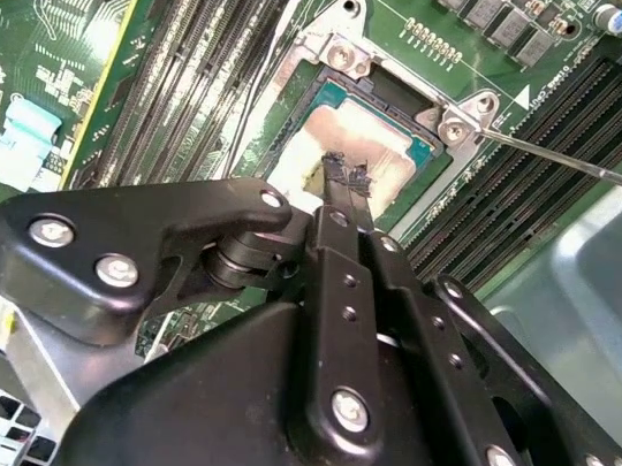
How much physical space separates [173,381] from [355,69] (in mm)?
116

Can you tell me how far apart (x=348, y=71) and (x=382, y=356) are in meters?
0.095

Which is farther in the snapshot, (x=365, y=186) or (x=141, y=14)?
(x=365, y=186)

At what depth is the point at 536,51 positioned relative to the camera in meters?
0.140

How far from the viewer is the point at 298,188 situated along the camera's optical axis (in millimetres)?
164

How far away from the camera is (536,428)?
9.4cm

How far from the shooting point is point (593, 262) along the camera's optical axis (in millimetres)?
171

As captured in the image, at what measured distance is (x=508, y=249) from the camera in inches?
7.36

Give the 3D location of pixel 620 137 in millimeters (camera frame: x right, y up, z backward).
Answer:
(108, 33, -160)

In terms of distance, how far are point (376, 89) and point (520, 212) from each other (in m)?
0.074

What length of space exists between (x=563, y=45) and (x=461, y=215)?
0.066m

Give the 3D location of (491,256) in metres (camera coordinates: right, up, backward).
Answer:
(0.074, -0.009, -0.189)

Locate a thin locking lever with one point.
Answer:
(577,162)

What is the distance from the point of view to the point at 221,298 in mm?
109

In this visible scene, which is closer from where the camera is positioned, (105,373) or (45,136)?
(105,373)

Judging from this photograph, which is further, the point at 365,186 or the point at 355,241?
the point at 365,186

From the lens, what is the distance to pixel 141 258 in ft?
0.242

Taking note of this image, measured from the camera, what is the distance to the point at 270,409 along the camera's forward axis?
0.065m
